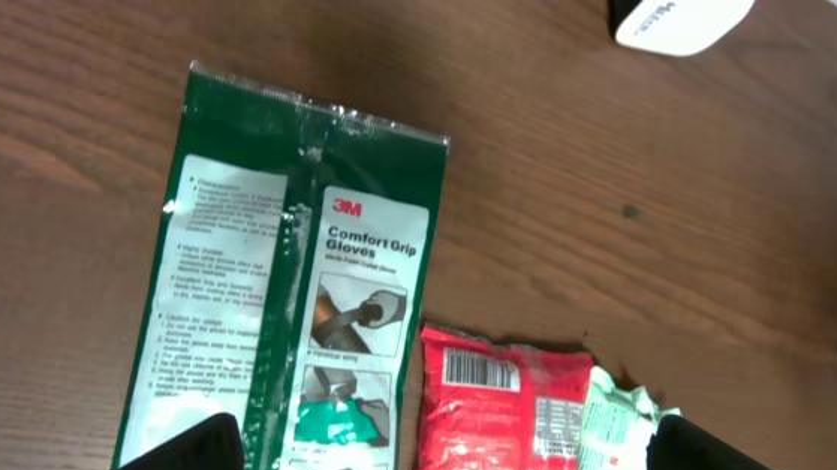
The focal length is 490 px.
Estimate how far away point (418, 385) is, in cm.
27.8
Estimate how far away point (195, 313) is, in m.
0.231
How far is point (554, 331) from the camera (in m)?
0.319
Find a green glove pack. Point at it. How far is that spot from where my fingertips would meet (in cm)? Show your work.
Where the fingertips would meet: at (437, 443), depth ≈ 9.5 cm
Green glove pack: at (304, 193), depth ≈ 25.4 cm
Forward = object depth − fingertip depth = 25.4 − 9.5 = 15.9 cm
Right of the fingertips ≈ -7.1 cm
Down from the fingertips ≈ -7.4 cm
Total distance = √(forward² + right² + down²) = √(15.9² + (-7.1)² + (-7.4)²) = 18.9 cm
